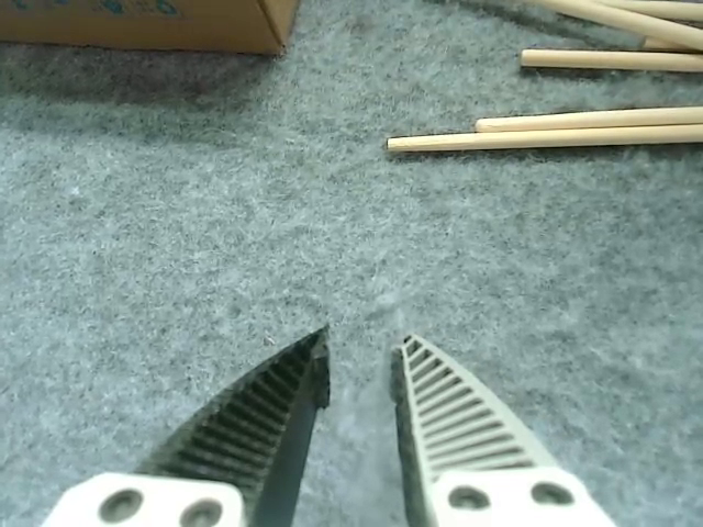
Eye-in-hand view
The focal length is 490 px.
Work out how far point <672, 482> is from the camera's viewpoint. [centimeters]
~13.6 cm
Work out how far point <366, 275> is from the camera's viewpoint. [centimeters]
~16.7 cm
Work out how far point <166, 17> is from the camera's viewpoint. [centimeters]
~18.6 cm
Work out how far point <491, 44> is from the camera's viewpoint. [centimeters]
~18.4 cm
Work out how far point <343, 87> is from the camera's viewpoint. [centimeters]
~18.9 cm
Work out how far point <211, 45> is from the camera's viewpoint. [centimeters]
~19.9 cm
Give the 3D distance separating point <343, 87> and point <366, 275>. [centimeters]
~7.5 cm
